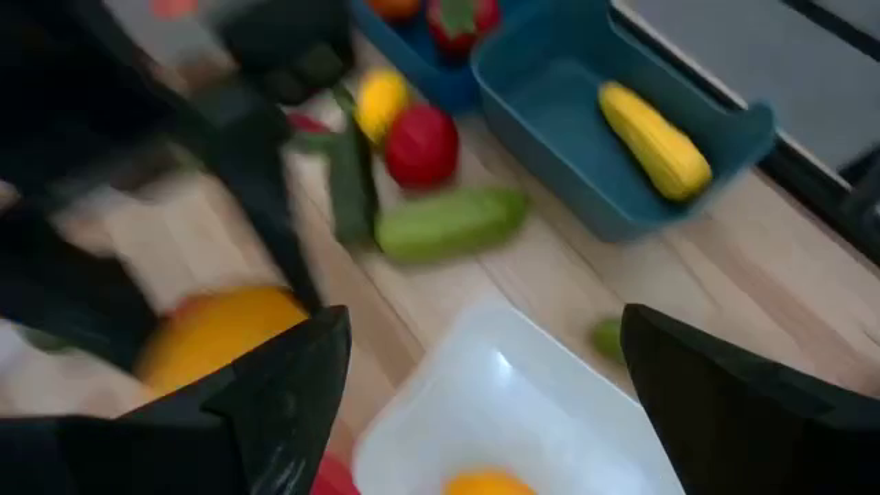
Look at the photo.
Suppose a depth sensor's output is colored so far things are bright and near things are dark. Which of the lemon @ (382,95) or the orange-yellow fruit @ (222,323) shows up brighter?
the lemon
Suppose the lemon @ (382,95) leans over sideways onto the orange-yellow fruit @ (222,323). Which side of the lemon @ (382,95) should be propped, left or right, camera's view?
left
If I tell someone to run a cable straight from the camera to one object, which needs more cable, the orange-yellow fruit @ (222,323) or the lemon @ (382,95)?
the lemon
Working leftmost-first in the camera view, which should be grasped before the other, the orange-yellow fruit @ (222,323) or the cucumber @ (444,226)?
the orange-yellow fruit
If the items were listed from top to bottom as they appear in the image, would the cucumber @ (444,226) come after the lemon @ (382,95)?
yes
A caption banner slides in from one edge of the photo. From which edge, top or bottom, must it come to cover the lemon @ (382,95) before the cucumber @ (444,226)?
top
